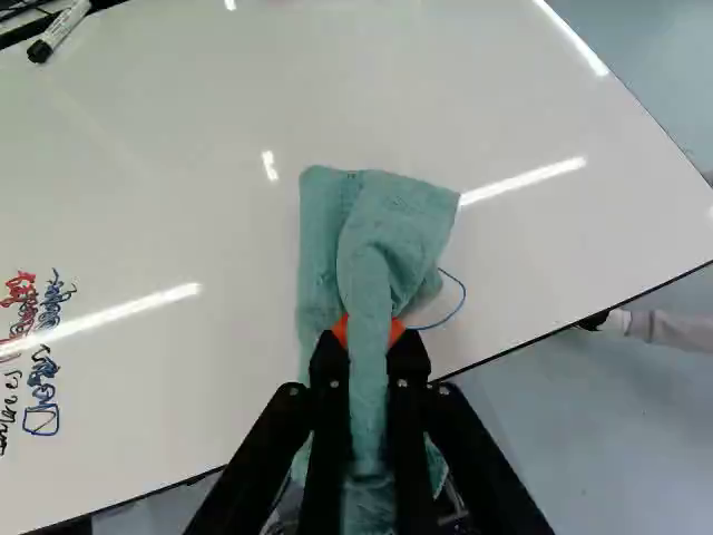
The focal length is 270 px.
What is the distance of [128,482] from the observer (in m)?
0.18

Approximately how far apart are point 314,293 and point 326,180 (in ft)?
0.26

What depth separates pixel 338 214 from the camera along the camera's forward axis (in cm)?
17.3

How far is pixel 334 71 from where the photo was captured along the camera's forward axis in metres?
0.29

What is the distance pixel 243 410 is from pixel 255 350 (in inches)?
1.71

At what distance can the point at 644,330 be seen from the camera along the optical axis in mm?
785

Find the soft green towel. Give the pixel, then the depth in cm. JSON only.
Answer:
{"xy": [383, 241], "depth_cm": 14.4}

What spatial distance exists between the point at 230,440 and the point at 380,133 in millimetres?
296

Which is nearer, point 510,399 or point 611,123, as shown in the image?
point 611,123

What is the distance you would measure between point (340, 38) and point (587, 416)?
1.17 metres

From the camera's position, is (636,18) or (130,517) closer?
(130,517)

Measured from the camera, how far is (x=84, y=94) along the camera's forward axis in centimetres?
29.5

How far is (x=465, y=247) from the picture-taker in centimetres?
22.9

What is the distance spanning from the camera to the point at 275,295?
22.1cm

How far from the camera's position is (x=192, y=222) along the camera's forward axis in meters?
0.24

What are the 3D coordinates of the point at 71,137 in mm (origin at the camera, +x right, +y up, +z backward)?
(-320, 152, -277)

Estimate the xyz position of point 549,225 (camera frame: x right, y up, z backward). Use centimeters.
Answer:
(16.1, 4.6, -23.3)

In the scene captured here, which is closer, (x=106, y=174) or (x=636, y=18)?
(x=106, y=174)
